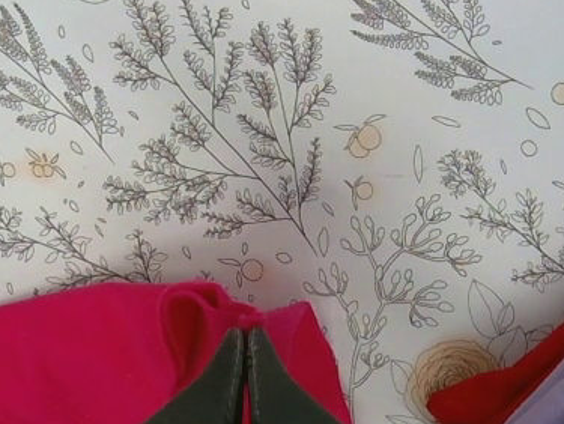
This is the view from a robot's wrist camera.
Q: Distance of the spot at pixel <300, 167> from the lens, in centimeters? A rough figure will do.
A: The depth is 24 cm.
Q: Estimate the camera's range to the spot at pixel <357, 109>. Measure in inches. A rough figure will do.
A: Depth: 9 in.
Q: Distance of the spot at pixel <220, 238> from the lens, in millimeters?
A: The depth is 239 mm.
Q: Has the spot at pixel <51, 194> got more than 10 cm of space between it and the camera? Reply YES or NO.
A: YES
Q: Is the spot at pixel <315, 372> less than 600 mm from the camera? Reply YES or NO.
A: YES
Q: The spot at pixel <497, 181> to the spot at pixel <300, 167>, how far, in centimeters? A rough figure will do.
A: That's roughly 8 cm.
